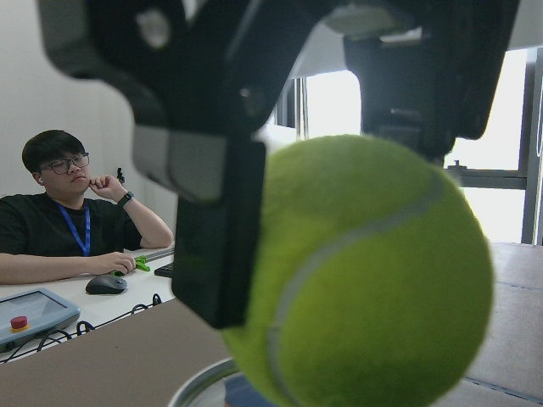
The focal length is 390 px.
### Guess how far point column 79, row 220 is from the lens. Answer in a sentence.
Point column 79, row 220 appears at a camera distance of 1.36 m.

### Depth of point column 99, row 235 from the viewer? Answer in a sentence.
The distance from the camera to point column 99, row 235 is 1.41 m.

### closer to camera: point column 122, row 379 or point column 83, row 317? Answer in a sentence.
Of point column 122, row 379 and point column 83, row 317, the shallower in depth is point column 122, row 379.

### Report the depth value at point column 173, row 64. Answer in a sentence.
Looking through the camera, point column 173, row 64 is about 0.07 m away.

### how far away is point column 85, row 309 from the camera in this shot
Answer in a sentence.
From the look of it, point column 85, row 309 is 0.94 m from the camera.

### how far is it point column 83, row 317 to point column 122, row 379
Answer in a sentence.
As the crow flies, point column 83, row 317 to point column 122, row 379 is 0.47 m.

